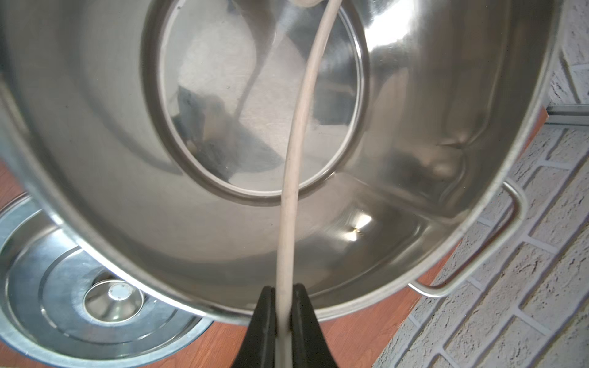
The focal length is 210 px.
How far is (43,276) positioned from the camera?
0.21 m

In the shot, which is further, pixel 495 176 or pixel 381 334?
pixel 381 334

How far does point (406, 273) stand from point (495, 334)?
0.43 meters

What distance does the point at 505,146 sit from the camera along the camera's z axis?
134mm

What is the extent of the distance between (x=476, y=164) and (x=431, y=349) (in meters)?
0.48

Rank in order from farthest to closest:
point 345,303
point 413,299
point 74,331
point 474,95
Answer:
point 413,299 > point 74,331 > point 474,95 > point 345,303

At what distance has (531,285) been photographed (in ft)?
1.19

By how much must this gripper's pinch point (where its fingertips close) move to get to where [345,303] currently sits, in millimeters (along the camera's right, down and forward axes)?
(36, 20, 32)

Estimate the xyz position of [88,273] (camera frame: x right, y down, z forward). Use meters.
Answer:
(-0.217, 0.094, 0.226)

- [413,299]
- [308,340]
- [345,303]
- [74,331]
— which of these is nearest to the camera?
[308,340]

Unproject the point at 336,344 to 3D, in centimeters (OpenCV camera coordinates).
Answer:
(10.0, 30.5, 41.4)

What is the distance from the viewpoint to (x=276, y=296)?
7.8cm

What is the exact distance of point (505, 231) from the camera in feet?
0.46

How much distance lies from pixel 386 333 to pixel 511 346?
0.20m

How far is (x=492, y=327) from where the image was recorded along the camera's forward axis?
0.38 m

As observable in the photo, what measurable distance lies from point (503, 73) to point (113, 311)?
42.2 centimetres

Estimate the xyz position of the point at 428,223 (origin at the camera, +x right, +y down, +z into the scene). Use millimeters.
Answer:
(107, 29, 155)

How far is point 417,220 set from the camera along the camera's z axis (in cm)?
16.3

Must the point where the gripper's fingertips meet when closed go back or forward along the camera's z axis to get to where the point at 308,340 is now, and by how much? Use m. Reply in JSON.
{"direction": "back", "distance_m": 0.032}

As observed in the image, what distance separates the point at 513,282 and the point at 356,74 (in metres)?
0.47

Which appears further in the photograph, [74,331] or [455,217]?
[74,331]

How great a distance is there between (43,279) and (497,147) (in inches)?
16.57

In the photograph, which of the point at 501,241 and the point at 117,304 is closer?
the point at 501,241

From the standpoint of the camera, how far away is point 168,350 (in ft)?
0.98

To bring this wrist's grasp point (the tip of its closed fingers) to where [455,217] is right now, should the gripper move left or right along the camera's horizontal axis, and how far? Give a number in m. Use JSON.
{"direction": "right", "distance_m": 0.117}

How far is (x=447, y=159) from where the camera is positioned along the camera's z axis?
16.6 centimetres

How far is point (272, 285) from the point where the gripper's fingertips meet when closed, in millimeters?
43
